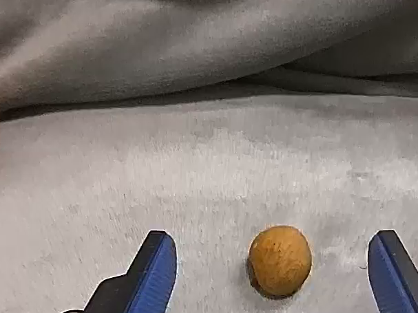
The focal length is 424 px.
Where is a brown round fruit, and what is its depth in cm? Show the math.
Pixel: (279, 262)
Edges: (245, 262), (312, 262)
Apparent span = 312 − 245 = 67 px
Actual span ≈ 2.8 cm
Distance = focal length × actual span / apparent span = 424 × 2.8 / 67 = 17.7 cm
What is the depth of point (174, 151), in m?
0.229
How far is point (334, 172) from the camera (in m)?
0.239
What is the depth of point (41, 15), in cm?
22.1
